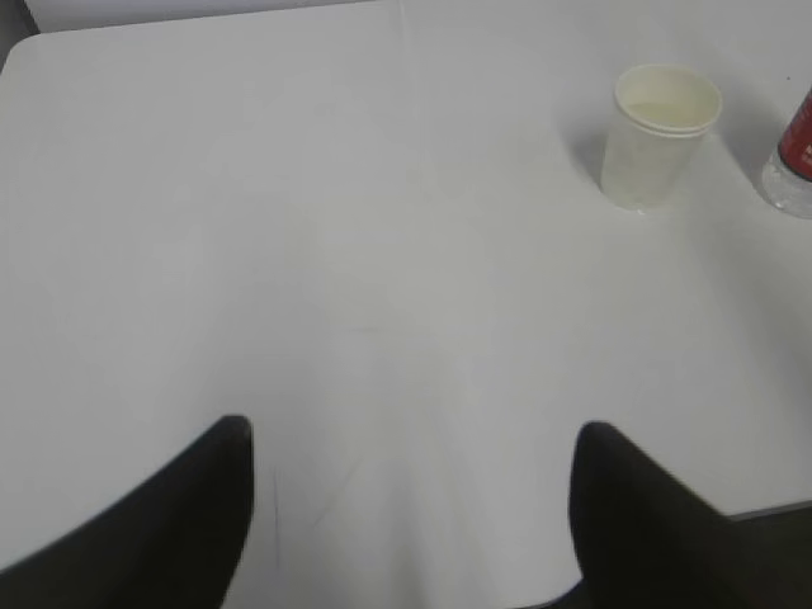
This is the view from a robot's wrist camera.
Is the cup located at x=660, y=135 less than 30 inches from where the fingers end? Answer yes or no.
Yes
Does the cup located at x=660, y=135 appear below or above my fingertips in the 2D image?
Above
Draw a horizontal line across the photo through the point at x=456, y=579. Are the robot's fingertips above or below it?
Above
